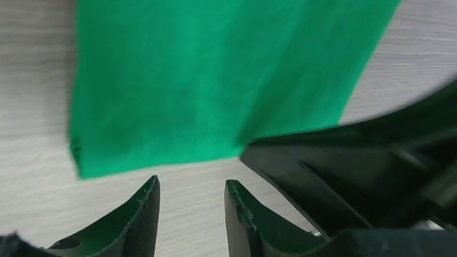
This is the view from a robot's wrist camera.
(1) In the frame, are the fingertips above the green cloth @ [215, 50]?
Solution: No.
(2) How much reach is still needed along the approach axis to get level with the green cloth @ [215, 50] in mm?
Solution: The green cloth @ [215, 50]: 65 mm.
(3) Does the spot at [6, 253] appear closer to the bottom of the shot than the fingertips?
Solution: Yes.
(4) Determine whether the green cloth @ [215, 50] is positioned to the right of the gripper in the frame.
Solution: yes
